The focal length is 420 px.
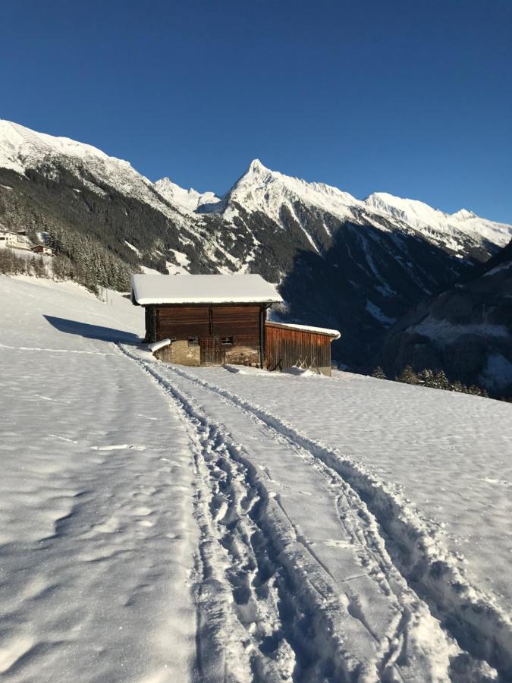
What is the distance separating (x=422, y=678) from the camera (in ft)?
9.78

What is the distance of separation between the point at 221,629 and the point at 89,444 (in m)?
4.78

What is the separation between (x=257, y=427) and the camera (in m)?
10.2

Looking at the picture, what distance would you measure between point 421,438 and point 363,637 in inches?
341

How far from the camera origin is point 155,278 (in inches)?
1198

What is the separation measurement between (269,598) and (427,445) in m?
7.77

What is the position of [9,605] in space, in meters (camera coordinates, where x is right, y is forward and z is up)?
(-1.87, 3.17, -2.00)

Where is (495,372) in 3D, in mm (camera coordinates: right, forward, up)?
(42642, 74312, -5465)

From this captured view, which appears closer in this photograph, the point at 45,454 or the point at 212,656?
the point at 212,656

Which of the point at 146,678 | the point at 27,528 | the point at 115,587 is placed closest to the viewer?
the point at 146,678

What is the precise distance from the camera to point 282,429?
10.2m

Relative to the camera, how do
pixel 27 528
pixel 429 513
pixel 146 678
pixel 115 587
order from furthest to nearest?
pixel 429 513
pixel 27 528
pixel 115 587
pixel 146 678

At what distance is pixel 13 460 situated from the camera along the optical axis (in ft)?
19.5

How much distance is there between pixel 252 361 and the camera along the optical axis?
1099 inches

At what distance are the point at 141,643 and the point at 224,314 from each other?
82.0ft

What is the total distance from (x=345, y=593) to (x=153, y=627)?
1726 millimetres

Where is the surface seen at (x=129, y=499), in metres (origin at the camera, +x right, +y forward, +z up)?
(-1.62, 5.34, -2.02)

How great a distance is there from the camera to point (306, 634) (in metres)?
3.34

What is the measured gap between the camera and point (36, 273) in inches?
2830

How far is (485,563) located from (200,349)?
77.5 feet

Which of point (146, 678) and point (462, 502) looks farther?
point (462, 502)

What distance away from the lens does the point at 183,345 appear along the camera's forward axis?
88.6ft

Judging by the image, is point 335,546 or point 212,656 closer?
point 212,656
